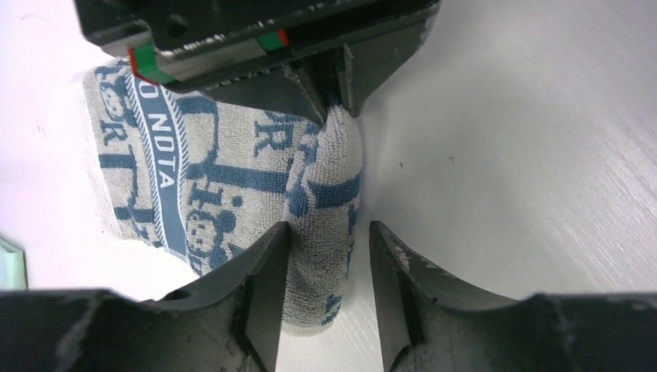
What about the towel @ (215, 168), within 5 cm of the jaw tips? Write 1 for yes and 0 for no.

0

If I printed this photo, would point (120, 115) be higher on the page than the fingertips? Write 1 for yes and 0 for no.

1

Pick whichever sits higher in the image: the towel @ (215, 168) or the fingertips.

the towel @ (215, 168)

